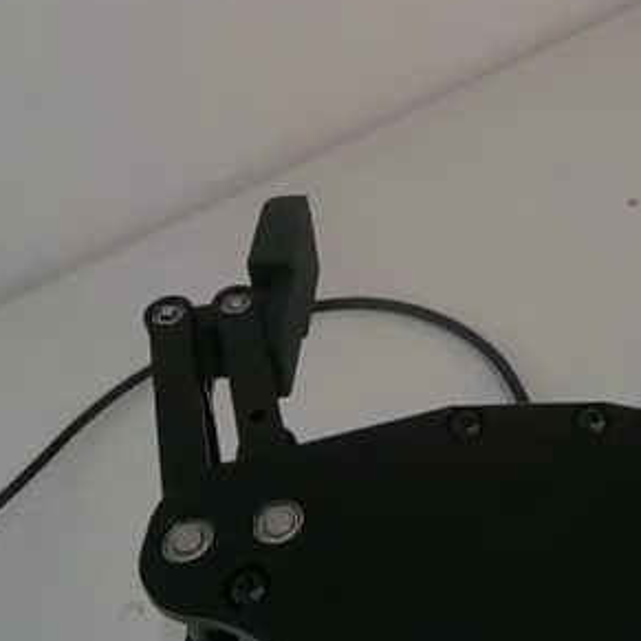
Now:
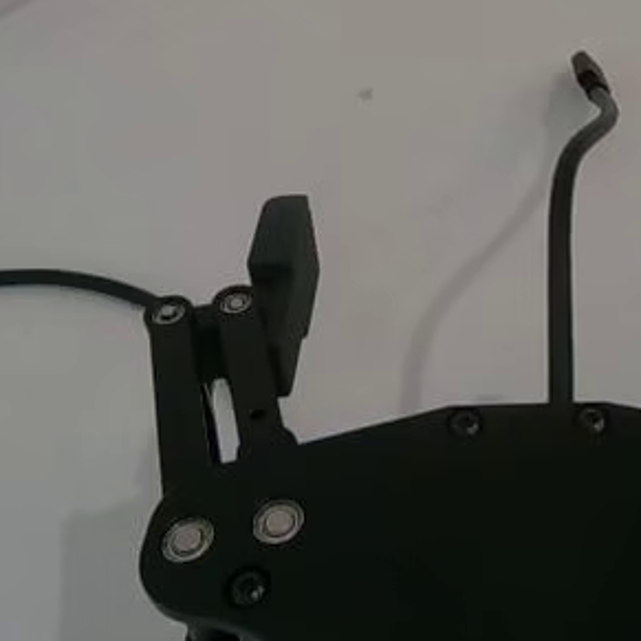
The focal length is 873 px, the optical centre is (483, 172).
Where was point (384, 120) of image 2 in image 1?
out of view
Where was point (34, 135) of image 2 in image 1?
[389, 217]
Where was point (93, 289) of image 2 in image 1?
[424, 321]
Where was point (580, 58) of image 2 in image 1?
out of view
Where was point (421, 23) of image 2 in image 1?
out of view
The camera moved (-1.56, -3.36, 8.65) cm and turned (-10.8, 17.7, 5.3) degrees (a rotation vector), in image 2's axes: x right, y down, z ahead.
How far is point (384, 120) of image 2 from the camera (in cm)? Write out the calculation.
Same point in image 1: out of view, so can't triangulate
Depth by eye ~ 30.4 cm
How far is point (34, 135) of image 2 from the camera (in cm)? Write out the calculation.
Same point in image 1: (389, 217)
Lens distortion: small
With the camera's turn undone = (389, 217) rotated by (10.8, -17.7, -5.3) degrees = (92, 70)
Shift in y = 70 - 135 = -65 px
Pixels from centre = 70 - 172 = -102 px
Depth = (focal length * move down - pixels from centre * move ahead) / shift = (873 * (-3.36) - (-102) * 8.65) / (-65) = (-2933.28 - (-882.3)) / (-65) = -2050.98 / (-65) = 31.6 cm
